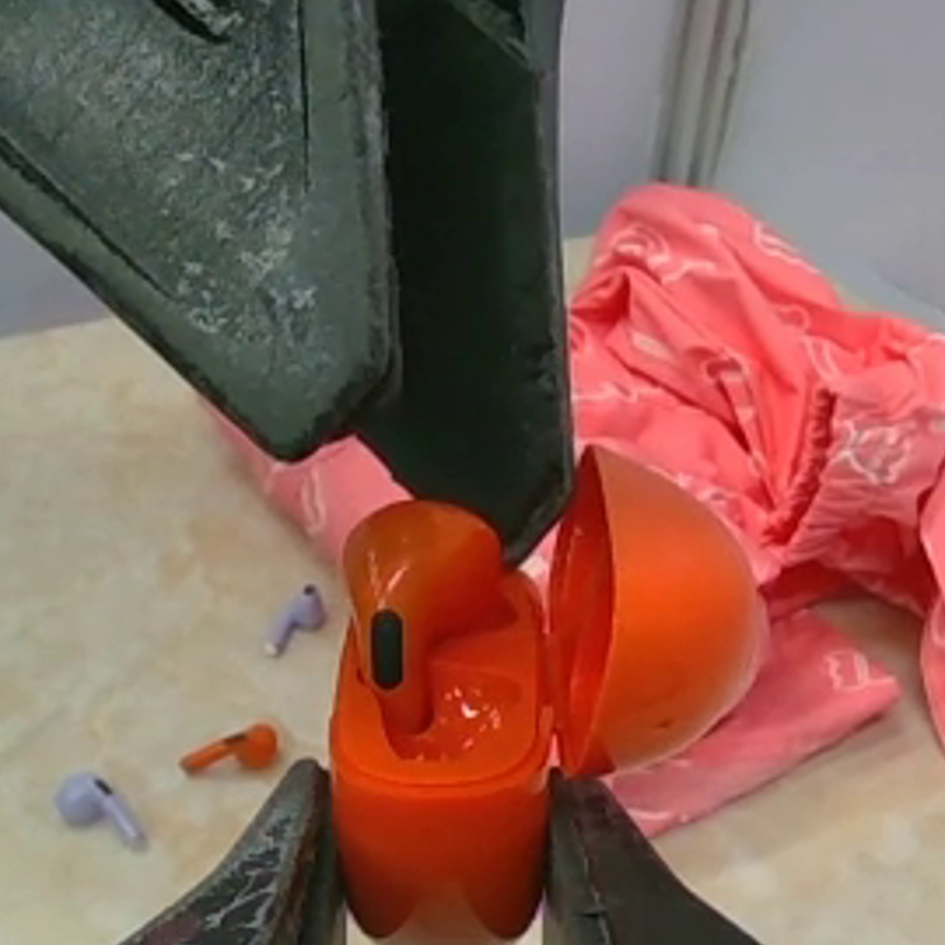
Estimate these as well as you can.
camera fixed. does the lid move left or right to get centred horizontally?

Left

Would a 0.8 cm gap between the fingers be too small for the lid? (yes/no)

Yes

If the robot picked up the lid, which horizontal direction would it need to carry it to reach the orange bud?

Left

